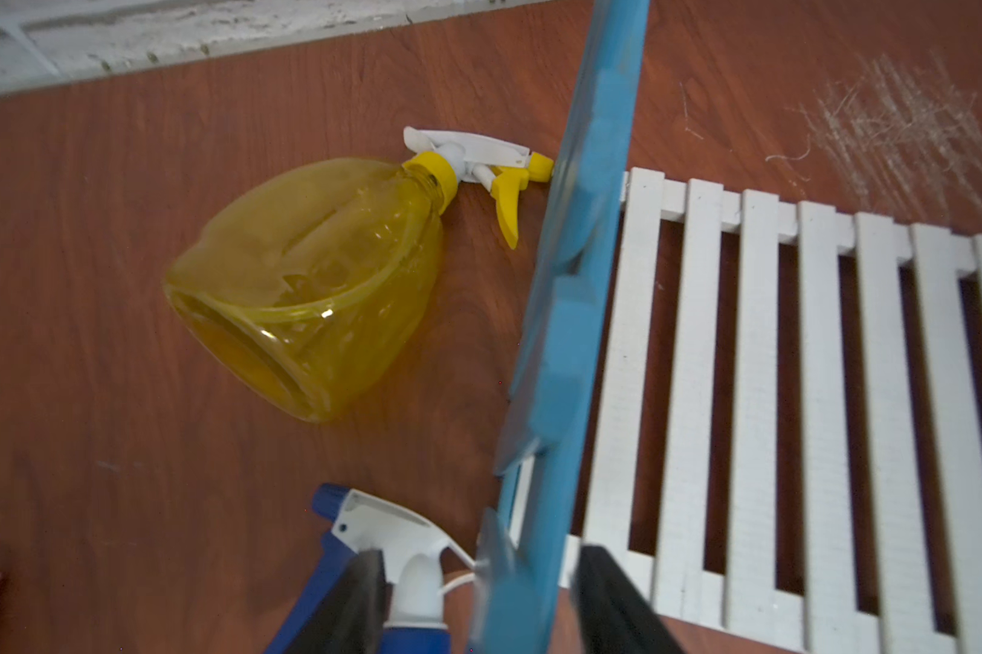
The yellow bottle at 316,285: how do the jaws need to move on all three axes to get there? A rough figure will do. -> left by 7 cm, up by 3 cm, forward by 9 cm
